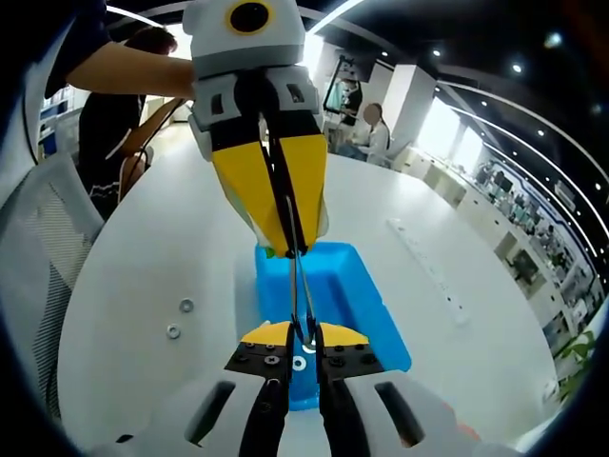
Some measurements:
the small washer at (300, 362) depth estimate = 6.6 inches
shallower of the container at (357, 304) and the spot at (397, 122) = the container at (357, 304)
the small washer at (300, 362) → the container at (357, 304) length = 3.7 inches
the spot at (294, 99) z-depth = 3.7 inches
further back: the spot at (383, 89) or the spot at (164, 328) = the spot at (383, 89)
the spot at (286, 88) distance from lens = 3.8 inches
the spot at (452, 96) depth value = 112.0 inches
